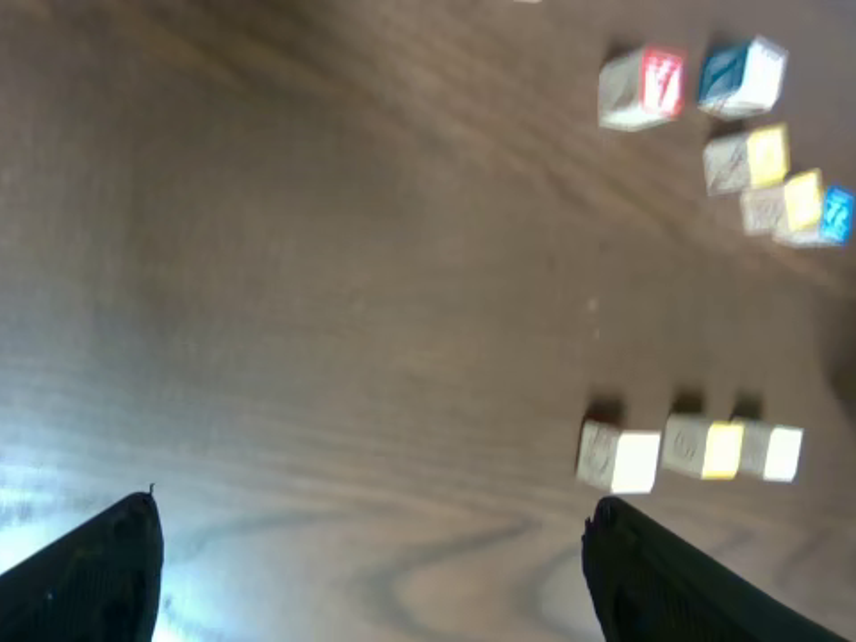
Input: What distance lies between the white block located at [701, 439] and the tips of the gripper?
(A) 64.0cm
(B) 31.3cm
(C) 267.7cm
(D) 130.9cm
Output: (B) 31.3cm
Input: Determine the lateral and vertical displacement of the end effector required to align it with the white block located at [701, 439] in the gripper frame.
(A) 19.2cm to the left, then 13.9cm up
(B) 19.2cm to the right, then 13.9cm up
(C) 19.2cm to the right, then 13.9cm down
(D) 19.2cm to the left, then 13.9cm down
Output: (C) 19.2cm to the right, then 13.9cm down
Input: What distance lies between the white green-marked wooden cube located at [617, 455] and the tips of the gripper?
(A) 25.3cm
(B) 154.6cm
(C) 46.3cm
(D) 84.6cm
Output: (A) 25.3cm
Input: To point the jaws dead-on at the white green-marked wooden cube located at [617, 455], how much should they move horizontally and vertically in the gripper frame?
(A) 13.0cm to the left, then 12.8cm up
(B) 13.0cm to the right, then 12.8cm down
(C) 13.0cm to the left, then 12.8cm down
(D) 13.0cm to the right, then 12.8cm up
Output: (B) 13.0cm to the right, then 12.8cm down
